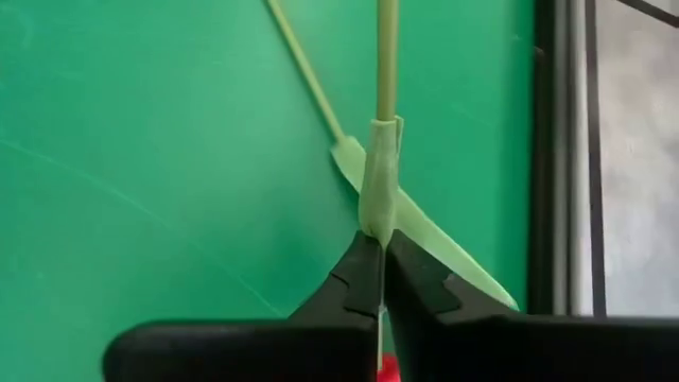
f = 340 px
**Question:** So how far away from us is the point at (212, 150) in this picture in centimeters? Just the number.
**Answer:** 16.3

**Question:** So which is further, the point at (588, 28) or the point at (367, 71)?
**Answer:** point at (588, 28)

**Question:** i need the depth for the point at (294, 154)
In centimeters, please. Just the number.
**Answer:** 17.6

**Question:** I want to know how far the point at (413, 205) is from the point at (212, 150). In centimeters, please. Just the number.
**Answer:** 10.6

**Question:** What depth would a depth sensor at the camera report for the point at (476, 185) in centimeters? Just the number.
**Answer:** 20.7

